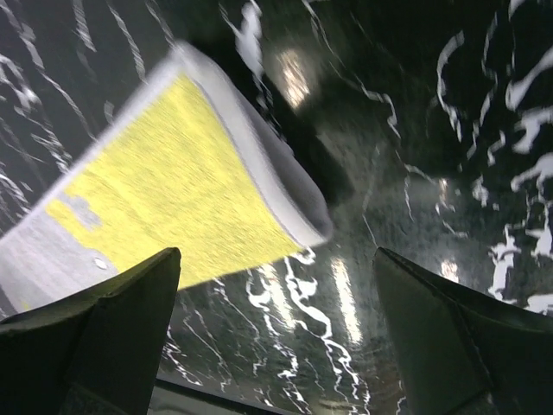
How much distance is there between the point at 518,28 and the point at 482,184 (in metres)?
0.06

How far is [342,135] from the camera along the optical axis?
0.529 ft

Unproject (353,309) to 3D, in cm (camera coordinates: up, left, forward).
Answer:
(-6.7, -5.0, 23.0)

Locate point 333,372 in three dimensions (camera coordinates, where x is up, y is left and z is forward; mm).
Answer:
(-137, -45, 286)

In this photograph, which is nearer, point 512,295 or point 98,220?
point 512,295

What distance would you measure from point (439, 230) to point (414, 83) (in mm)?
75

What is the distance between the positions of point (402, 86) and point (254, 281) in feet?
0.56

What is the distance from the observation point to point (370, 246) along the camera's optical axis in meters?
0.19

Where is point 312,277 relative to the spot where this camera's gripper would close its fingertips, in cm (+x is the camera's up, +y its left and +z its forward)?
(-2.5, -2.3, 7.8)

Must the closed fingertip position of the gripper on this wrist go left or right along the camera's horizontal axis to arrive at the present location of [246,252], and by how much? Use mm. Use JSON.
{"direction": "left", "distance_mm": 19}

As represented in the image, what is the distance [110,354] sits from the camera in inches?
3.47

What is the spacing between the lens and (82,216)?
28.3 cm

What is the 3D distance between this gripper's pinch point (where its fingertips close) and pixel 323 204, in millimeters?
47

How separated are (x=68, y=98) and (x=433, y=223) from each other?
9.16 inches

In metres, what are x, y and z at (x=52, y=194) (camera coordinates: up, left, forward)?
(0.015, 0.198, 0.292)

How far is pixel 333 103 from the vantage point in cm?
15.4

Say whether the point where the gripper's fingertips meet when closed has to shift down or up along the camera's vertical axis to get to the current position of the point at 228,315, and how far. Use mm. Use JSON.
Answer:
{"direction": "down", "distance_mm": 71}

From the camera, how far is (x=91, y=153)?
0.24 meters

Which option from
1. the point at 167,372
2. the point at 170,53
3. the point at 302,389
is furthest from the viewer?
the point at 167,372

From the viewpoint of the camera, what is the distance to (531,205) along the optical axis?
147mm

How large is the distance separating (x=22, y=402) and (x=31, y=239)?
0.37 metres

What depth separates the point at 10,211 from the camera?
34.0cm

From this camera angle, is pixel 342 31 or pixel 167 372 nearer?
pixel 342 31

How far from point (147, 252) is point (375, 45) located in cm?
22.6

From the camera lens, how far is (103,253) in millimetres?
313

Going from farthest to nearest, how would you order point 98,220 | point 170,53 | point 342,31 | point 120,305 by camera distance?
1. point 98,220
2. point 170,53
3. point 342,31
4. point 120,305

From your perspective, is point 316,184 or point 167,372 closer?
point 316,184
